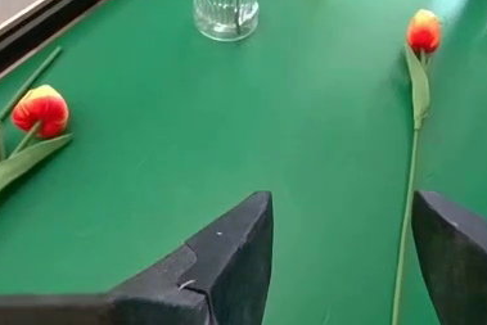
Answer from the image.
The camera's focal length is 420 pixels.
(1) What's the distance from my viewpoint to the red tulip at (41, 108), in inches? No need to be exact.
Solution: Approximately 12 in.
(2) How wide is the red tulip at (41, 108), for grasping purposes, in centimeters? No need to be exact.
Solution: Approximately 4 cm.
